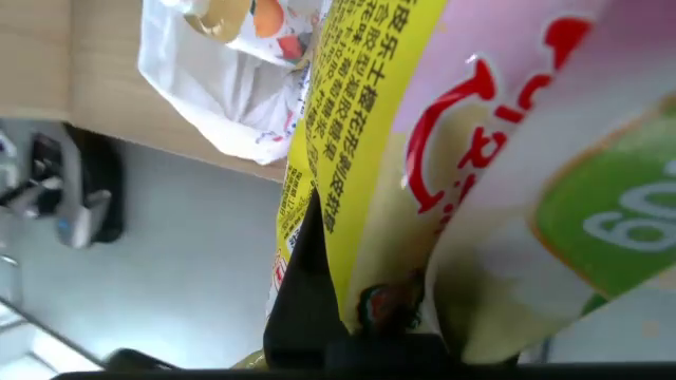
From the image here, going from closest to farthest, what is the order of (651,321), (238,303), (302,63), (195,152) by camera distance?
(302,63), (195,152), (651,321), (238,303)

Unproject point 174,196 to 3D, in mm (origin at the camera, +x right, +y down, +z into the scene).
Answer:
(-788, 31, 1678)

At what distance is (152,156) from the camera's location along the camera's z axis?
1.737m

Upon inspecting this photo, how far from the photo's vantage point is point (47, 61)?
0.590m

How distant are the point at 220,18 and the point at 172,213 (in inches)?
62.47

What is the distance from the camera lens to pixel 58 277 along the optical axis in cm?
212.0

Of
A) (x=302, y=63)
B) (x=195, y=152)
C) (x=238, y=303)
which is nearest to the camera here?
(x=302, y=63)

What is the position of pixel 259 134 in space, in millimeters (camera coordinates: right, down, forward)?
(-89, -64, 397)

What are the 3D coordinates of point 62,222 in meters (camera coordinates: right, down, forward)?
(-1.450, 0.167, 1.814)

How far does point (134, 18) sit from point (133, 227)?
151.9cm

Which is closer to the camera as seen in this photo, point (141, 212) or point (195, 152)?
point (195, 152)

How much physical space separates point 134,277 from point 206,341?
0.560m

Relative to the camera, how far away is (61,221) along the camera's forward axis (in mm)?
1818

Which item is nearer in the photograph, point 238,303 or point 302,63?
point 302,63

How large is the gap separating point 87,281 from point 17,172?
726mm

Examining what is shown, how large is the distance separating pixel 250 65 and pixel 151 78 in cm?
12.0

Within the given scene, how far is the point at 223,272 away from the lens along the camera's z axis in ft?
5.074

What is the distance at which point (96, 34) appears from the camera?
2.046 feet

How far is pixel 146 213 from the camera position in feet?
5.796

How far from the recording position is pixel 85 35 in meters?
0.626

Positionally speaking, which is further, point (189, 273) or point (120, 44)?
point (189, 273)

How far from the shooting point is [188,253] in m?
1.637

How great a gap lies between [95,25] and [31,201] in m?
1.757
